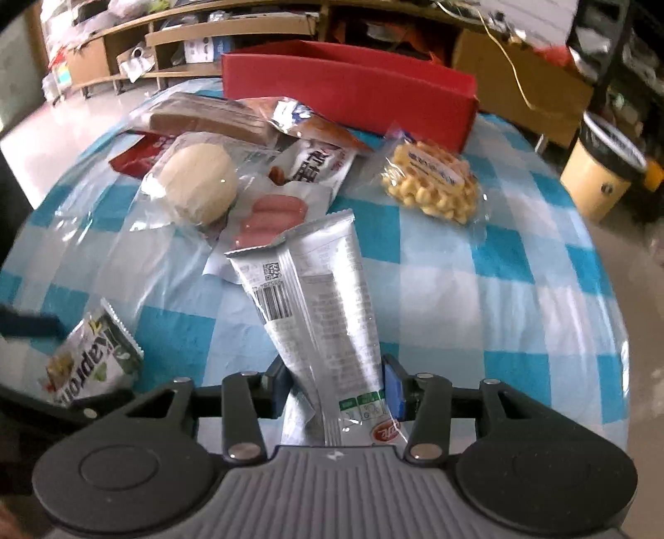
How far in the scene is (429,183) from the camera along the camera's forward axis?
8.27 inches

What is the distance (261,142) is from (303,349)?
18.6 cm

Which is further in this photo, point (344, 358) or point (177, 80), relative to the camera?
point (177, 80)

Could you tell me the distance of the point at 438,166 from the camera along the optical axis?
0.724 feet

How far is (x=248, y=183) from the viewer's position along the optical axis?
0.697 ft

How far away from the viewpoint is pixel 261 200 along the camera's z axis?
8.10 inches

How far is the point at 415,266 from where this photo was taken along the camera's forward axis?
0.203 meters

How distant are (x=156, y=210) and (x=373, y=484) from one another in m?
0.207

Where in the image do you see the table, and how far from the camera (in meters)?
(519, 299), 0.195 meters

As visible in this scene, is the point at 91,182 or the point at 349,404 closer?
the point at 349,404

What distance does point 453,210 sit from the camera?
0.216m

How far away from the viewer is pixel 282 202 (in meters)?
0.201

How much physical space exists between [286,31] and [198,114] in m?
0.745

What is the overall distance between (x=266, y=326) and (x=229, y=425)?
6.9 cm

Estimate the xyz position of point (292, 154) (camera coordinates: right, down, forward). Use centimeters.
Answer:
(-3.4, -10.9, 23.6)

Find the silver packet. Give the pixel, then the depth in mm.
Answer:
(320, 315), 135 mm

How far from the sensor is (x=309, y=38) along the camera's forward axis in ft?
2.615

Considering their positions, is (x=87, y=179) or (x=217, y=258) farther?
(x=87, y=179)

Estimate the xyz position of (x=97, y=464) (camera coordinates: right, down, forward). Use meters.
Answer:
(-0.047, 0.035, 0.040)
